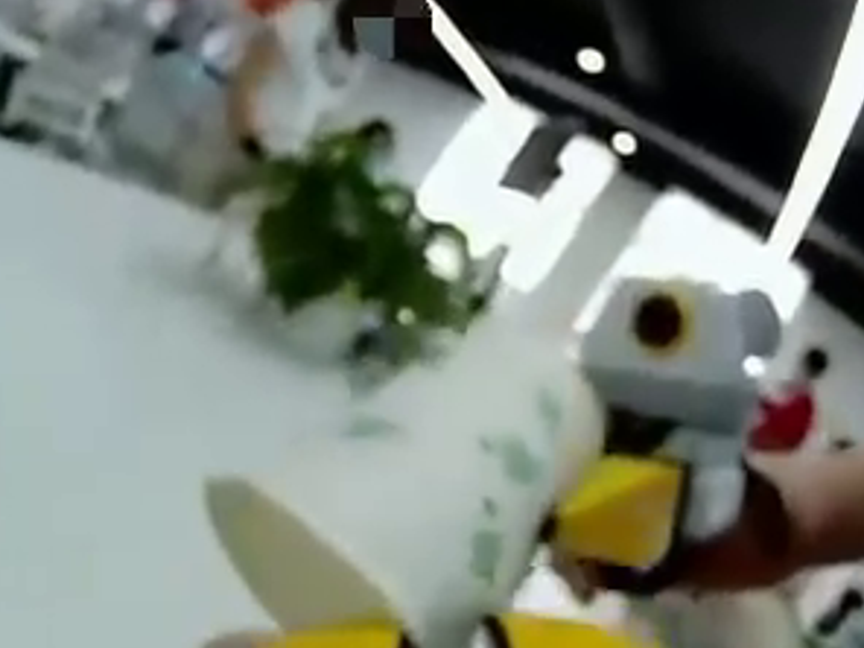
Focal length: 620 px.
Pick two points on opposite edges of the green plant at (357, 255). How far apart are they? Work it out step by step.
Actual span: about 35.8 cm
Opposite edges: (262, 163), (436, 332)
Span in pixels = sqrt((436 - 262)^2 + (332 - 163)^2) = 243 px
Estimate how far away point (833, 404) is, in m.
4.451
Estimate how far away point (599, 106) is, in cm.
474.9
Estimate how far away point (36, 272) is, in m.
0.572
